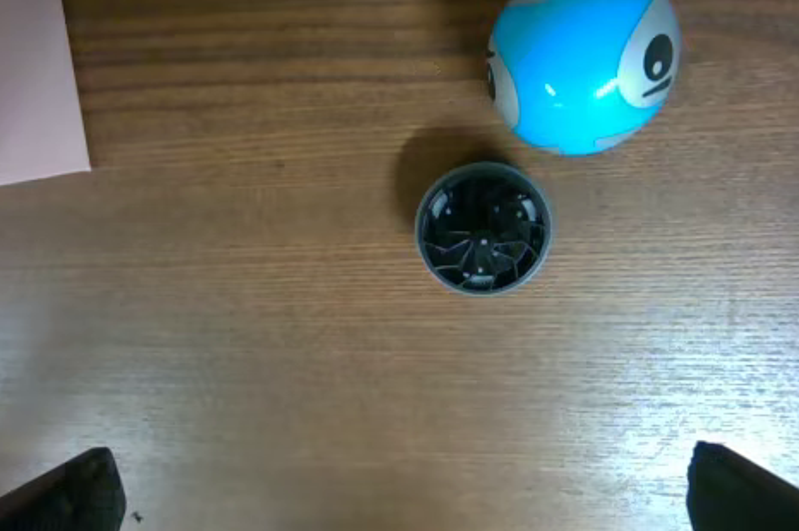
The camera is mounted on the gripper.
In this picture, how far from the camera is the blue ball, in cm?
16.2 cm
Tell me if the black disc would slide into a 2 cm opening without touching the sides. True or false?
False
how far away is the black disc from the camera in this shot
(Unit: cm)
20.9 cm
